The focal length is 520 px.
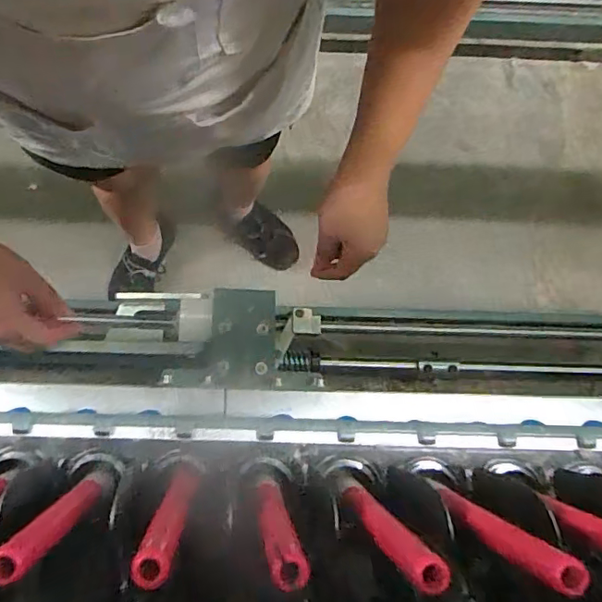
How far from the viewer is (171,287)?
1.26m

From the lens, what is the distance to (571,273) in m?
1.38

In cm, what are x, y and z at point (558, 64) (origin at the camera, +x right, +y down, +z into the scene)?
(69.0, -65.1, 146.5)

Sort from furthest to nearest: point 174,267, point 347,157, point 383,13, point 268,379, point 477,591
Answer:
point 174,267 → point 268,379 → point 347,157 → point 383,13 → point 477,591

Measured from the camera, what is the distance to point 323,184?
1331 mm

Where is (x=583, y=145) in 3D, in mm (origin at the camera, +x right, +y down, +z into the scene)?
(744, -421, 1459)

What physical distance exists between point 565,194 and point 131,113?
51.98 inches

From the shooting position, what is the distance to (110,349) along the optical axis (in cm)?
88.7

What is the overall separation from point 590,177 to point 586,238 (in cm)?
17.6

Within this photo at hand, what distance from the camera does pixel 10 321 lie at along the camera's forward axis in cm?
35.4

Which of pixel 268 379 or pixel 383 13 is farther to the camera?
pixel 268 379

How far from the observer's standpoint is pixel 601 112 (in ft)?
4.89

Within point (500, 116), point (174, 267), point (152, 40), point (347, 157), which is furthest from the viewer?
point (500, 116)

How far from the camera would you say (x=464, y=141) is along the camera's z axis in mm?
1349

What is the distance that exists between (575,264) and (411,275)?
43.5 centimetres

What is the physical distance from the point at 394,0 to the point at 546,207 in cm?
114.0

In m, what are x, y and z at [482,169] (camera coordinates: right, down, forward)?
(0.451, -0.338, 1.358)

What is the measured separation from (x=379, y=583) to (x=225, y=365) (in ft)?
1.52

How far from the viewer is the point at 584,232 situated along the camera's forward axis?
1388mm

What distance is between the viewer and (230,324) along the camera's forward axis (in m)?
0.81

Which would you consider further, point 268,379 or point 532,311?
point 532,311

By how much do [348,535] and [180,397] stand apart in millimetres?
354

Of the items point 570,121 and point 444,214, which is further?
point 570,121
